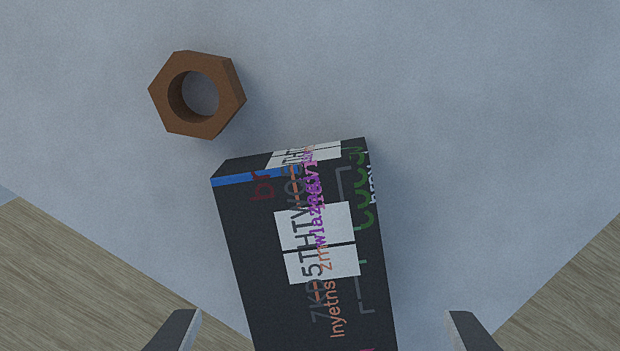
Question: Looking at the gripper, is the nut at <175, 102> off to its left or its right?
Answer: left

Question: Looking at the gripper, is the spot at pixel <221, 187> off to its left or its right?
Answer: left

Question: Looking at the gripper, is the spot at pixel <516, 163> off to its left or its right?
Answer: right

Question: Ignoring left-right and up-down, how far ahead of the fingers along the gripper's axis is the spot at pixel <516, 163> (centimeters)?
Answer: ~8.5 cm

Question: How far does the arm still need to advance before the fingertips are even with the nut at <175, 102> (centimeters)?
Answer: ~7.9 cm

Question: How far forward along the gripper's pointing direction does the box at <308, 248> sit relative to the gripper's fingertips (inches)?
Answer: ~2.3 in

